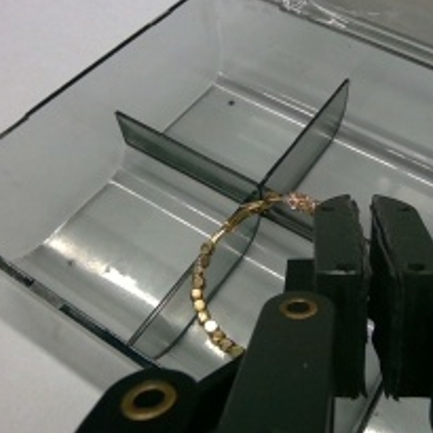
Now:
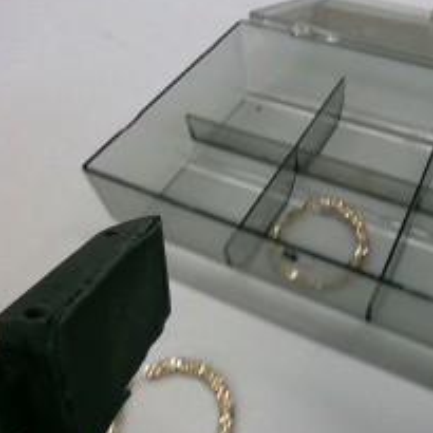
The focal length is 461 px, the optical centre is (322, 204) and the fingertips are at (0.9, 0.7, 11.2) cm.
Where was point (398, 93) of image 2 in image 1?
[421, 111]
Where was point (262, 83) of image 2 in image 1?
[241, 67]
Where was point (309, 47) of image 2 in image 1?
[305, 28]
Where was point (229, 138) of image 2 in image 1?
[173, 154]
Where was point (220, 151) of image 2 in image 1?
[163, 166]
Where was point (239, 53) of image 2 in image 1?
[209, 23]
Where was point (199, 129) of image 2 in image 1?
[134, 134]
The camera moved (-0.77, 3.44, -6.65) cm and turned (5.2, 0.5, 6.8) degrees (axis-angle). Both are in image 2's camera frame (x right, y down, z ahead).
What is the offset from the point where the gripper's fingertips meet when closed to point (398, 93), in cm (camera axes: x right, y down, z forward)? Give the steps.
Match in image 1: (421, 111)
Lens distortion: small
With the camera's turn undone = (421, 111) rotated by (-5.2, -0.5, -6.8) degrees = (406, 143)
Shift in y = 143 - 93 = 50 px
Pixels from centre = 143 - 204 = -61 px
Depth = (focal length * move down - pixels from centre * move ahead) / shift = (461 * 3.44 - (-61) * (-6.65)) / 50 = (1585.84 - 405.65) / 50 = 1180.19 / 50 = 23.6 cm
Right of the camera = (x - centre x) * depth / focal length = (398 - 322) * 23.6 / 461 = 3.9 cm
Down from the camera = (y - centre y) * depth / focal length = (93 - 204) * 23.6 / 461 = -5.7 cm
Offset = (right, down, depth) - fingertips = (3.9, -5.7, 23.6) - (0.9, 0.7, 11.2) = (3.0, -6.4, 12.4) cm
Would closing now pinch that exact spot? no
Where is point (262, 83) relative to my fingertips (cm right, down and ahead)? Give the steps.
Match in image 1: (241, 67)
Lens distortion: small
With the camera's turn undone = (241, 67) rotated by (-5.2, -0.5, -6.8) degrees = (226, 122)
Shift in y = 122 - 83 = 39 px
Pixels from centre = 122 - 204 = -82 px
Depth = (focal length * move down - pixels from centre * move ahead) / shift = (461 * 3.44 - (-82) * (-6.65)) / 39 = (1585.84 - 545.3) / 39 = 1040.54 / 39 = 26.7 cm
Right of the camera = (x - centre x) * depth / focal length = (262 - 322) * 26.7 / 461 = -3.5 cm
Down from the camera = (y - centre y) * depth / focal length = (83 - 204) * 26.7 / 461 = -7.0 cm
Offset = (right, down, depth) - fingertips = (-3.5, -7.0, 26.7) - (0.9, 0.7, 11.2) = (-4.4, -7.7, 15.5) cm
Would closing now pinch that exact spot? no
